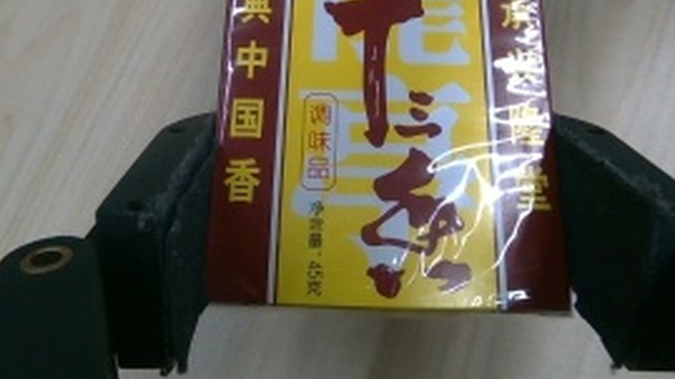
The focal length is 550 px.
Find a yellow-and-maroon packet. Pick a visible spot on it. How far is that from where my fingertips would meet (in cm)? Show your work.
Where the fingertips would meet: at (377, 154), depth: about 11.4 cm
Yellow-and-maroon packet: at (385, 176), depth: about 8.1 cm
Forward = object depth - fingertip depth = 8.1 - 11.4 = -3.3 cm
Right of the fingertips: about -0.2 cm
Down from the fingertips: about 0.1 cm
Total distance = sqrt(forward^2 + right^2 + down^2) = sqrt((-3.3)^2 + (-0.2)^2 + 0.1^2) = 3.3 cm
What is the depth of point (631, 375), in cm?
12.8
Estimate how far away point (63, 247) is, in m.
0.065
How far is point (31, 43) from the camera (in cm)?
18.3
